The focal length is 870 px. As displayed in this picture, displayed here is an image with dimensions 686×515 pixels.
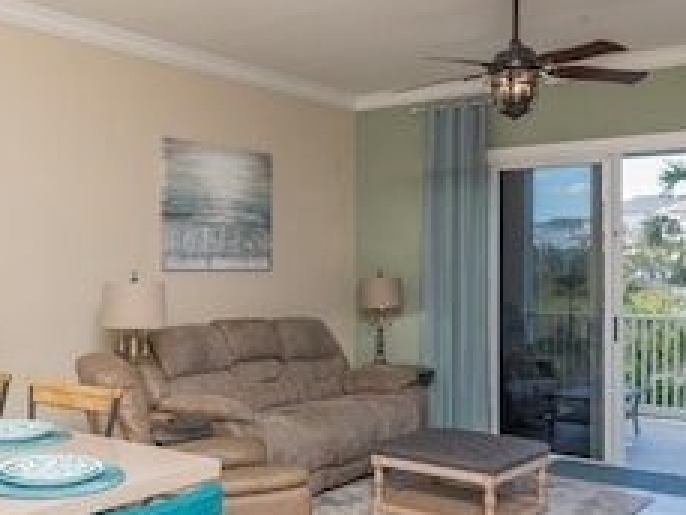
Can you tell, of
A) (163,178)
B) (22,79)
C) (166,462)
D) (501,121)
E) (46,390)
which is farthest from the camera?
(501,121)

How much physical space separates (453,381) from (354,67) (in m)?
2.42

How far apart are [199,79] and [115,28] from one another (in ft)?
2.82

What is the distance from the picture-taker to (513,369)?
6.81 metres

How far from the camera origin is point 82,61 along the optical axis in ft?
16.1

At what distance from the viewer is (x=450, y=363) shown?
6.75m

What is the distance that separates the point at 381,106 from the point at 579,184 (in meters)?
1.66

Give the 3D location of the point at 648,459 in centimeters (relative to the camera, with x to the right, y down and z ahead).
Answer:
(203, 140, 650)

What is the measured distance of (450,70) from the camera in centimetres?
646

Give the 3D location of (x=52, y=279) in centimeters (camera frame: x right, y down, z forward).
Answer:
(-165, 13, 472)

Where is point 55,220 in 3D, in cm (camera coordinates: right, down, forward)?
(-164, -21, 474)

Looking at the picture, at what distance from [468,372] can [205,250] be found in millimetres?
2205

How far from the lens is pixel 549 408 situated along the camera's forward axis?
6694 millimetres

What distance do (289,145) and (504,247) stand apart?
5.78 ft

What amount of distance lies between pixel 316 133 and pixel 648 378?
306cm

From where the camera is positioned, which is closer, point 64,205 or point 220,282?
point 64,205

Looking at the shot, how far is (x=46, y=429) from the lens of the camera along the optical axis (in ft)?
8.33

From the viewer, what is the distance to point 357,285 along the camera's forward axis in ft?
24.2

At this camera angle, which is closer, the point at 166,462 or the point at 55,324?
the point at 166,462

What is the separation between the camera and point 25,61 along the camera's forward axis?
4552 millimetres

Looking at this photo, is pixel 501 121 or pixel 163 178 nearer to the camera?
pixel 163 178

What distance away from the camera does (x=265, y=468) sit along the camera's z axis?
3.56 metres

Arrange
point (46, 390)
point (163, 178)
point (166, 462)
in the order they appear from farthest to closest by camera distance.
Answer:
1. point (163, 178)
2. point (46, 390)
3. point (166, 462)
